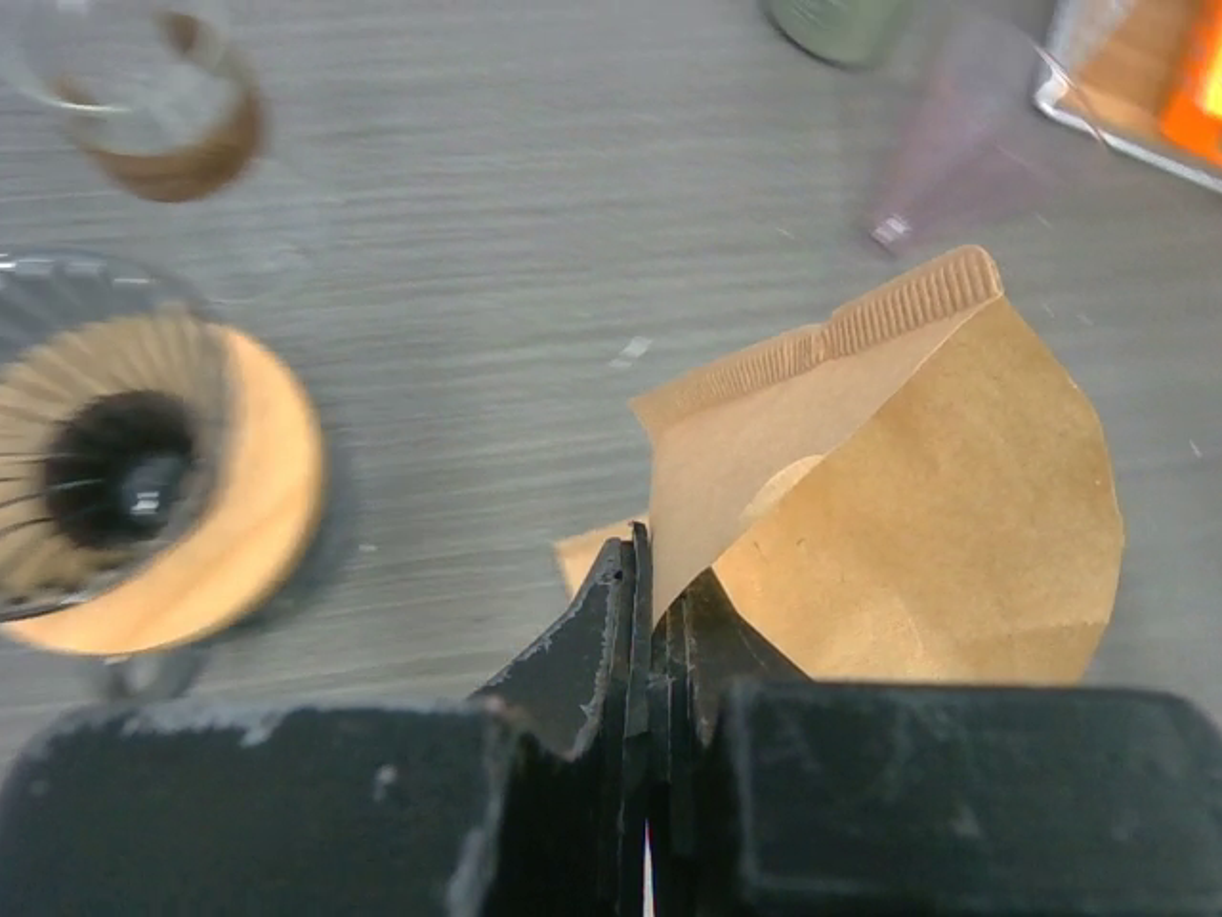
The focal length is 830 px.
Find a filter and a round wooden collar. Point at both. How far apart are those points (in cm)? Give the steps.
Filter: at (44, 367), depth ≈ 26.7 cm
Round wooden collar: at (218, 572), depth ≈ 27.1 cm
Gap in the image plane ≈ 8.7 cm
Depth gap = 27.1 − 26.7 = 0.4 cm
Straight-line distance = √(gap in the image plane² + depth gap²) = √(8.7² + 0.4²) = 8.7 cm
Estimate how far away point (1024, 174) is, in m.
0.486
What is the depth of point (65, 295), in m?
0.262
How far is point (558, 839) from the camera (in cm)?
4.6
